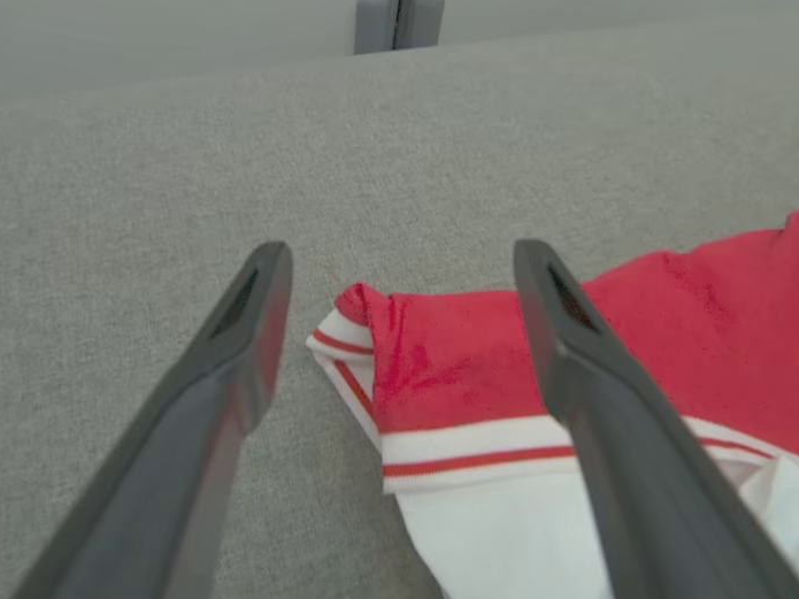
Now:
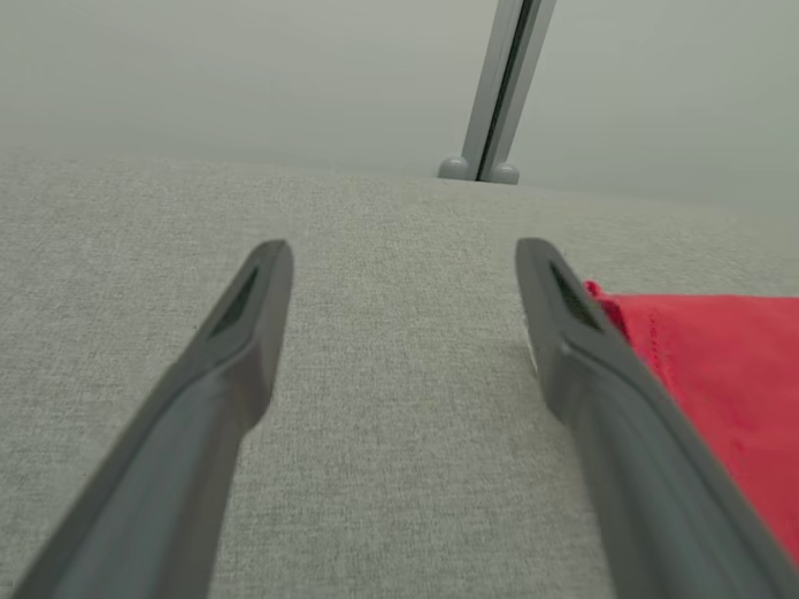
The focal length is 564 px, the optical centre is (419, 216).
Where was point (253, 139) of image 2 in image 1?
[130, 13]
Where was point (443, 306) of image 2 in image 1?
[449, 263]
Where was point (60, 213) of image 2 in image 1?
out of view
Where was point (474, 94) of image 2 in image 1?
out of view
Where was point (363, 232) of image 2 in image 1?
[332, 178]
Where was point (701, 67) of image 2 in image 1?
out of view
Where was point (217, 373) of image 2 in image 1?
on the gripper
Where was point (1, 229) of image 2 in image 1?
out of view
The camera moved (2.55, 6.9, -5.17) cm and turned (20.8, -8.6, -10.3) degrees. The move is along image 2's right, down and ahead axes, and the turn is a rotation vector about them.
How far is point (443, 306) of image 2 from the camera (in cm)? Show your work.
Match in image 1: (449, 263)
Lens distortion: small
Corrected for the turn = (449, 263) rotated by (-20.8, 8.6, 10.3) degrees = (513, 502)
Disparity in y = 502 − 306 = 196 px
Pixels from centre = 502 − 216 = 286 px
Depth = (focal length × move down − pixels from centre × move ahead) / disparity = (564 × 6.9 − 286 × (-5.17)) / 196 = (3891.6 − (-1478.62)) / 196 = 5370.22 / 196 = 27.4 cm
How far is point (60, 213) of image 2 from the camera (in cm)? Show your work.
Match in image 1: out of view, so can't triangulate
Estimated depth ≈ 29.6 cm
